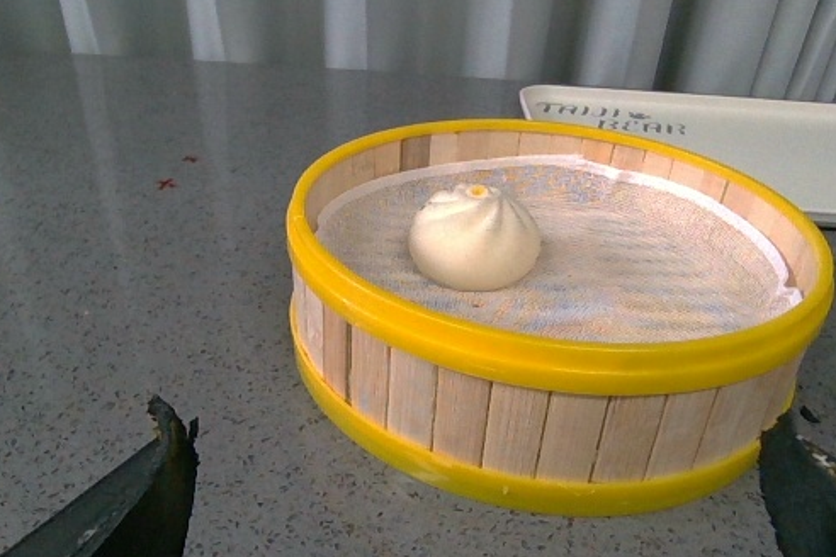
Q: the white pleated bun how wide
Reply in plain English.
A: roughly 0.057 metres
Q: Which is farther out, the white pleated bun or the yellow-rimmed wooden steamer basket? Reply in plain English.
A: The white pleated bun lies farther out.
